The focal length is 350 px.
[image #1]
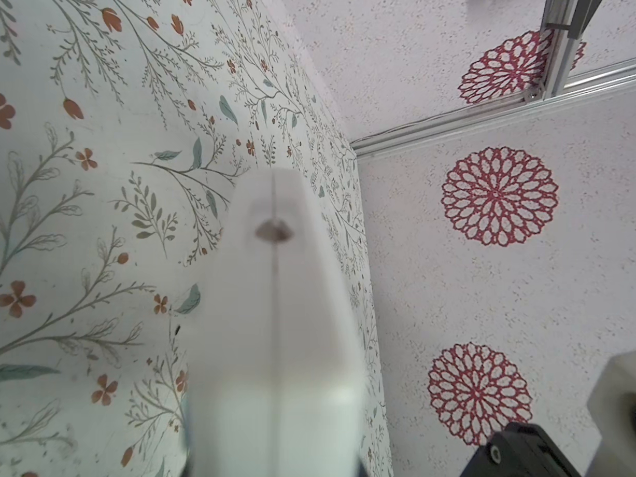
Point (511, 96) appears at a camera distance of 78.6 centimetres.
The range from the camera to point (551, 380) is 69.2 centimetres.
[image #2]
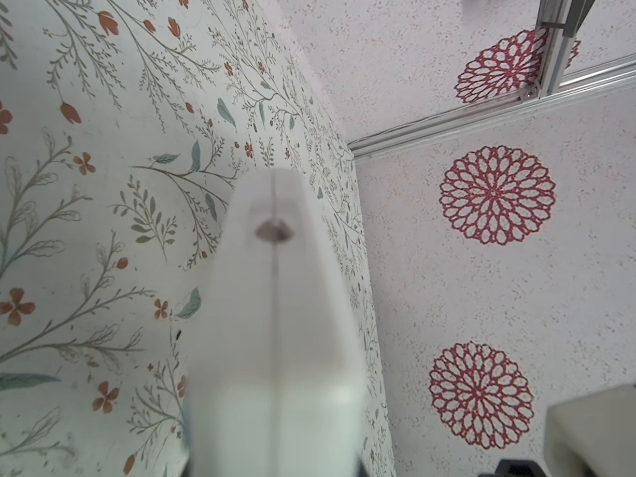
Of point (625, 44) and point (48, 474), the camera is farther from point (625, 44).
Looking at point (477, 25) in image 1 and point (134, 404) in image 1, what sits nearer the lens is point (134, 404) in image 1.
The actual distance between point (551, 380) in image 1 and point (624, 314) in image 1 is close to 15.9 centimetres.
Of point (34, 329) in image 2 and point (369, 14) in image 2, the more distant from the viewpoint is point (369, 14) in image 2.
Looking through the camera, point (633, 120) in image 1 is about 72.5 centimetres away.
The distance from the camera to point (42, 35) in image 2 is 15.9 centimetres.
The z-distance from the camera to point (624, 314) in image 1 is 67.6 centimetres.
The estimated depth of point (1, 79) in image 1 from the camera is 13.9 centimetres.
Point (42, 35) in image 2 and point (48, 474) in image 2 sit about 19.7 centimetres from each other.
